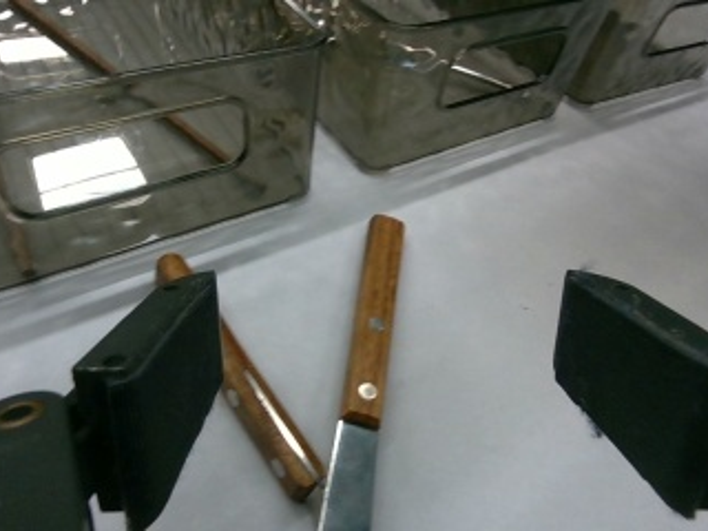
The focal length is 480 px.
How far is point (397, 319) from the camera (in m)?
0.19
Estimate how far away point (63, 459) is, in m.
0.05
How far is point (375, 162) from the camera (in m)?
0.24
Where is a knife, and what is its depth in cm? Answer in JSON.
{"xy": [350, 481], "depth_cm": 13.9}
